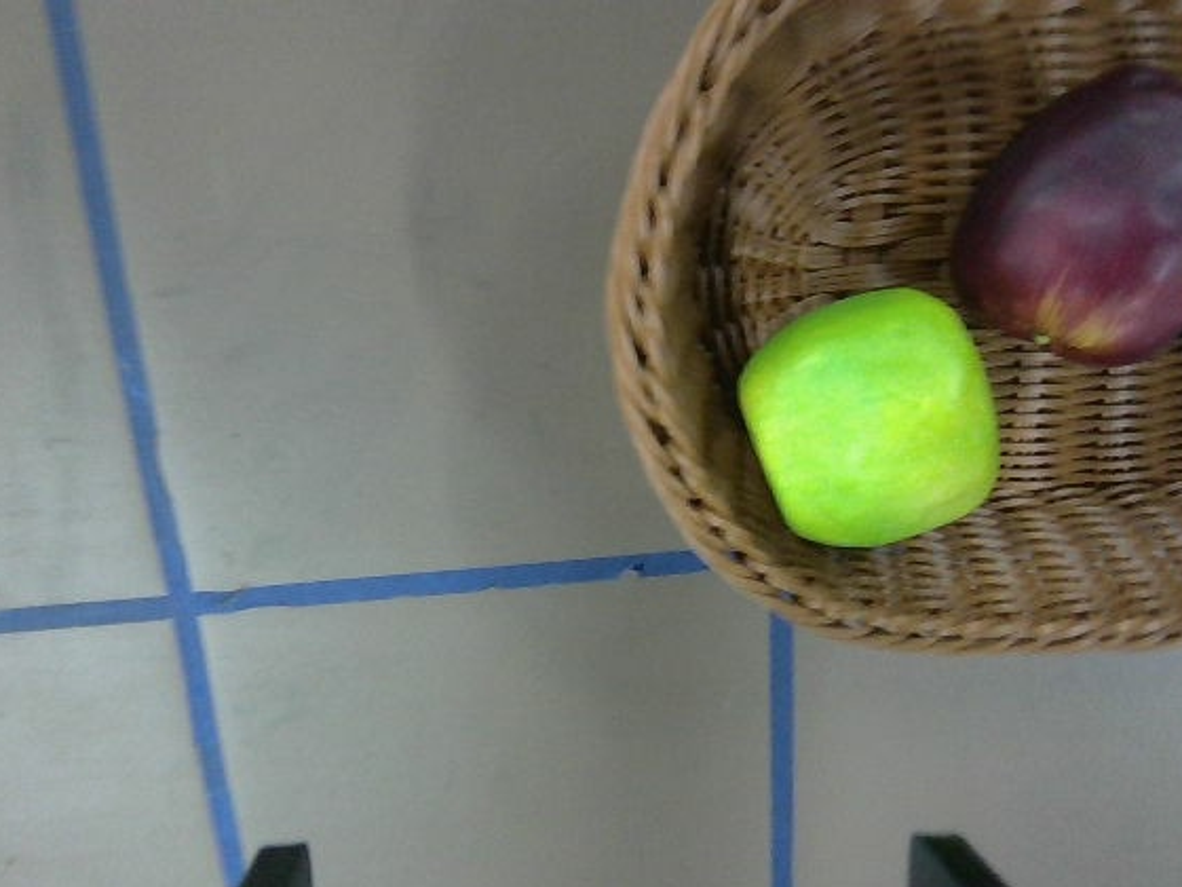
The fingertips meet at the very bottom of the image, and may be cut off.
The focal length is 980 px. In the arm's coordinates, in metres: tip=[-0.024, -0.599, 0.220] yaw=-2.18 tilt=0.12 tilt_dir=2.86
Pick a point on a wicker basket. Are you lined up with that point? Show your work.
Wicker basket: at (820, 138)
Going straight down, the gripper lands at: (541, 527)
Offset right in the image ≈ 0.096 m
Offset up in the image ≈ 0.139 m
Image right, in the arm's axes = (cos(yaw), sin(yaw)) = (cos(-2.18), sin(-2.18)) = (-0.572, -0.820)
Image up, in the arm's axes = (-sin(yaw), cos(yaw)) = (0.820, -0.572)
Move = offset right * image right + offset up * image up = 0.096 * (-0.572, -0.820) + 0.139 * (0.820, -0.572) = (0.059, -0.158) m
Goal = tip + move = (-0.024, -0.599) + (0.059, -0.158) = (0.035, -0.757) m
Distance to move = sqrt(0.059^2 + (-0.158)^2) = 0.169 m
Lined up (within 0.02 m)? 0.169 >= 0.02, so no
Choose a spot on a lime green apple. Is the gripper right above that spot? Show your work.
Lime green apple: at (868, 406)
Going straight down, the gripper lands at: (541, 527)
Offset right in the image ≈ 0.095 m
Offset up in the image ≈ 0.055 m
Image right, in the arm's axes = (cos(yaw), sin(yaw)) = (cos(-2.18), sin(-2.18)) = (-0.572, -0.820)
Image up, in the arm's axes = (-sin(yaw), cos(yaw)) = (0.820, -0.572)
Move = offset right * image right + offset up * image up = 0.095 * (-0.572, -0.820) + 0.055 * (0.820, -0.572) = (-0.009, -0.109) m
Goal = tip + move = (-0.024, -0.599) + (-0.009, -0.109) = (-0.033, -0.708) m
Distance to move = sqrt((-0.009)^2 + (-0.109)^2) = 0.109 m
Lined up (within 0.02 m)? 0.109 >= 0.02, so no
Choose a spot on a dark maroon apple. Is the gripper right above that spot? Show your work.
Dark maroon apple: at (1079, 237)
Going straight down, the gripper lands at: (541, 527)
Offset right in the image ≈ 0.160 m
Offset up in the image ≈ 0.103 m
Image right, in the arm's axes = (cos(yaw), sin(yaw)) = (cos(-2.18), sin(-2.18)) = (-0.572, -0.820)
Image up, in the arm's axes = (-sin(yaw), cos(yaw)) = (0.820, -0.572)
Move = offset right * image right + offset up * image up = 0.160 * (-0.572, -0.820) + 0.103 * (0.820, -0.572) = (-0.007, -0.190) m
Goal = tip + move = (-0.024, -0.599) + (-0.007, -0.190) = (-0.031, -0.789) m
Distance to move = sqrt((-0.007)^2 + (-0.190)^2) = 0.190 m
Lined up (within 0.02 m)? 0.190 >= 0.02, so no
